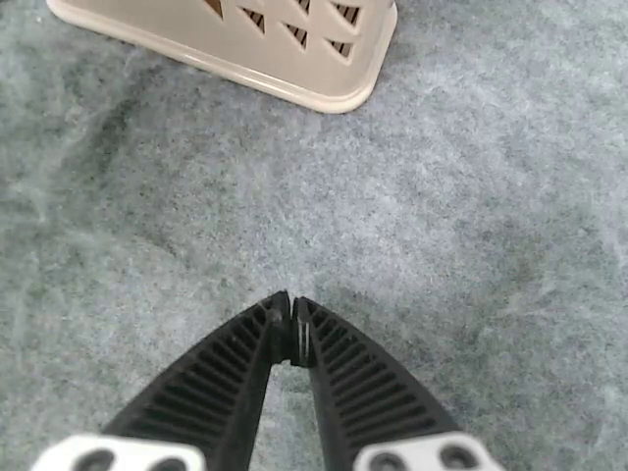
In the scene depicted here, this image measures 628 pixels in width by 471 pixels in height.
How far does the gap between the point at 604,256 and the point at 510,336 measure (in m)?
0.052

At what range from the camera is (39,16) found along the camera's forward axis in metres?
0.184

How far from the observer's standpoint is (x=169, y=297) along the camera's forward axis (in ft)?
0.507

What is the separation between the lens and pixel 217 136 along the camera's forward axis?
0.575 ft

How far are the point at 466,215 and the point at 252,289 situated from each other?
8.8 cm

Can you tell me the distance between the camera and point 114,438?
0.232 feet

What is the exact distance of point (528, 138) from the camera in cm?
18.8

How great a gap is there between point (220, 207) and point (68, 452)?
0.357 ft

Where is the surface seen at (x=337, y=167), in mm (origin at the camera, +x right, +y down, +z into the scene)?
(5, -27, 177)

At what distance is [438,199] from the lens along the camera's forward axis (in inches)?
6.95

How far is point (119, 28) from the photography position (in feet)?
0.590

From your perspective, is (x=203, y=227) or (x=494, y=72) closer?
(x=203, y=227)

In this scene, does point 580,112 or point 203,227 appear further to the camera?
point 580,112

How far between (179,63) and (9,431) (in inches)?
5.72

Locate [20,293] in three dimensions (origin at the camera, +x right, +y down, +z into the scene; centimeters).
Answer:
(-10.3, 2.0, 15.0)

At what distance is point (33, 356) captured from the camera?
0.145 meters

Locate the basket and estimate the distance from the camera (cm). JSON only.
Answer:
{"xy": [294, 45], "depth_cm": 15.8}

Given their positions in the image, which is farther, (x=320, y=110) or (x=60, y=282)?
(x=320, y=110)
